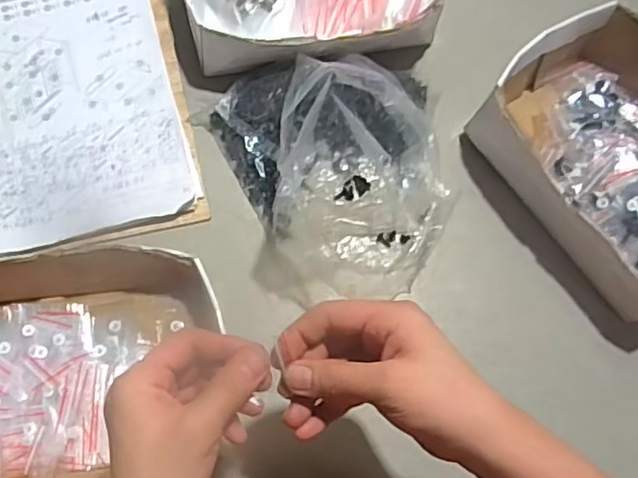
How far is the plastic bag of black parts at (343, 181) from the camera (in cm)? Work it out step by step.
Opposite edges: (310, 57), (310, 307)
True span ≈ 21.2 cm
Span in pixels = 307 - 57 = 250 px
Focal length ≈ 590 px
Distance from the camera = focal length × true span / span in pixels = 590 × 21.2 / 250 = 50.0 cm
